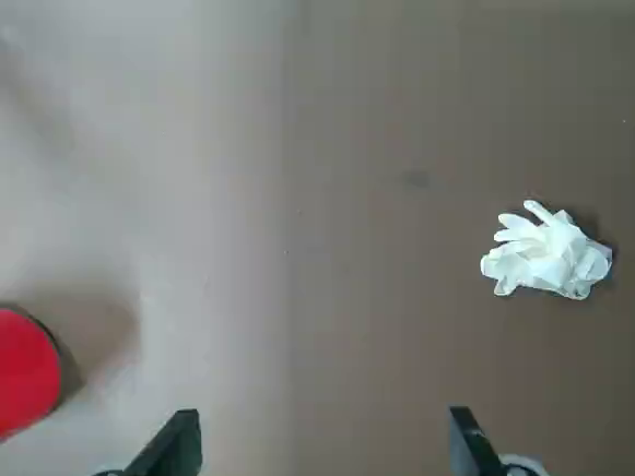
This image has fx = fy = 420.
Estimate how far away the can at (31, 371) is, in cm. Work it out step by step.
Physical size ≈ 14.5 cm
Opposite edges: (31, 317), (31, 424)
Apparent size = 424 − 317 = 107 px
Distance from the camera = focal length × physical size ÷ apparent size = 420 × 14.5 ÷ 107 = 56.9 cm
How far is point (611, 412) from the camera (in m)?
0.587
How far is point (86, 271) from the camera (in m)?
0.600
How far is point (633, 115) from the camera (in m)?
0.546
